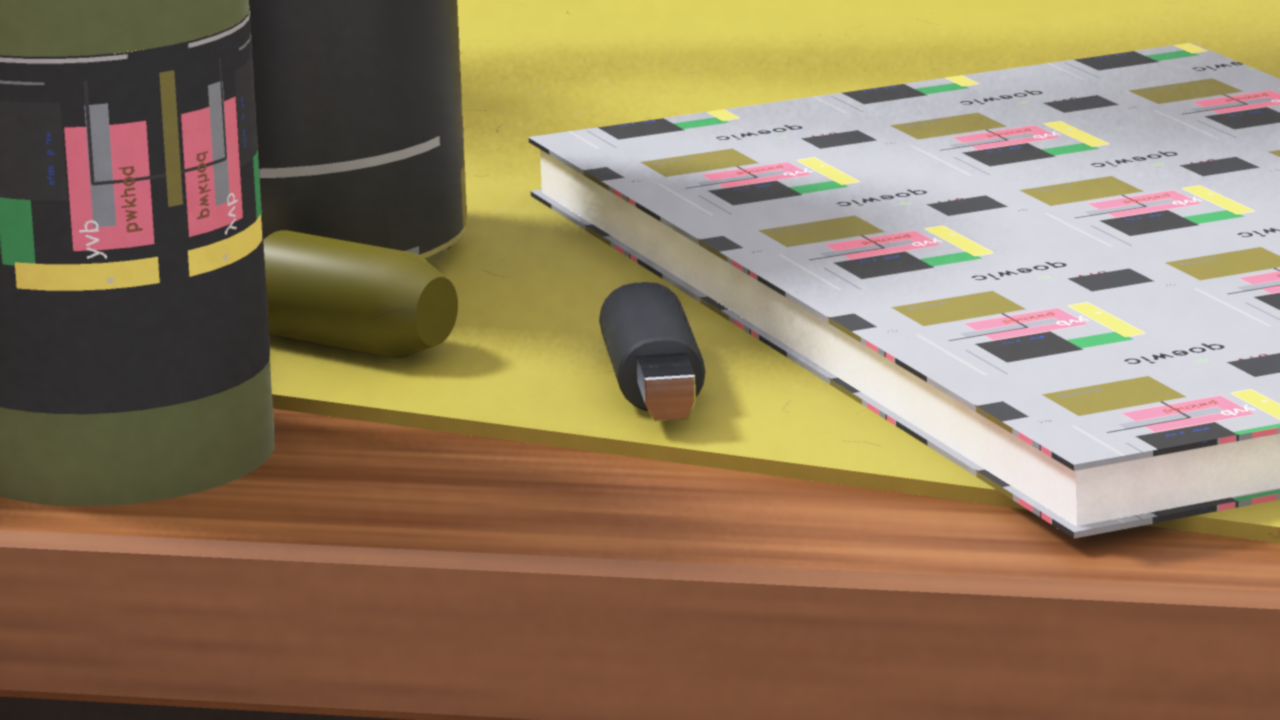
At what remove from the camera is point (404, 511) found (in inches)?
26.48

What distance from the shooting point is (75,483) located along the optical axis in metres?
0.678

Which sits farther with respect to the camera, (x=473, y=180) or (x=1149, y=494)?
(x=473, y=180)

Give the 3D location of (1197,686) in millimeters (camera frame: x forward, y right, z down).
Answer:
(634, 80, 47)

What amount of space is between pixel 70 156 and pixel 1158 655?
7.02 inches

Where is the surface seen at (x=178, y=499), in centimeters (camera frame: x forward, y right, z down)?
(68.1, -7.1, 2.2)

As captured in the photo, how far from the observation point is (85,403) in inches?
26.53

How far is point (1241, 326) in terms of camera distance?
702 mm

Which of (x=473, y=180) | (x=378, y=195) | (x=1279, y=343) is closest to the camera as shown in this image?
(x=1279, y=343)

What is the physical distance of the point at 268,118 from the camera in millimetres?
757

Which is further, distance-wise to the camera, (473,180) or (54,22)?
(473,180)

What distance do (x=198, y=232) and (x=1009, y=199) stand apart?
168 mm

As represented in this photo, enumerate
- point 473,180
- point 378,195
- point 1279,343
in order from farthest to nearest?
1. point 473,180
2. point 378,195
3. point 1279,343

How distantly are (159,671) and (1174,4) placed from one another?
0.368 meters

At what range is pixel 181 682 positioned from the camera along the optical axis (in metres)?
0.670

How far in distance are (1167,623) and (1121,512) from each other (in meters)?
0.024

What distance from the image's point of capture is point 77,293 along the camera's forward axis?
2.193 ft

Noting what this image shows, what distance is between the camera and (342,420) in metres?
0.715

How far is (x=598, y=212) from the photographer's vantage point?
0.803 m

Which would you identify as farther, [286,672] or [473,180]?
[473,180]

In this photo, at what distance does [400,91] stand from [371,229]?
0.025m

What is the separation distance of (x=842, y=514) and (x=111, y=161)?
122 millimetres

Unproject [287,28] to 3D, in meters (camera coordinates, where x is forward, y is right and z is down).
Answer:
(0.752, -0.060, -0.057)
